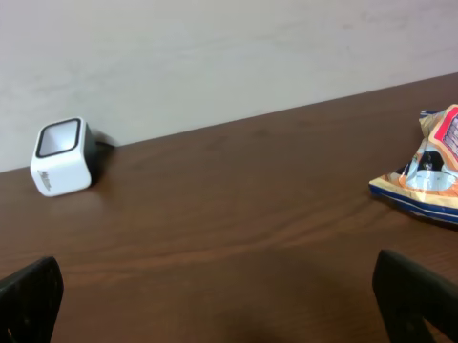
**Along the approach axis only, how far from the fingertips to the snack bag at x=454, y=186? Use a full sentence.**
The approach depth from the fingertips to the snack bag at x=454, y=186 is about 0.171 m.

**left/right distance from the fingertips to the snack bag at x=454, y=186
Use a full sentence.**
Lining my fingers up with the snack bag at x=454, y=186 takes a sideways move of 0.214 m to the right.

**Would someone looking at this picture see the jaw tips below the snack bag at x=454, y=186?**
Yes.

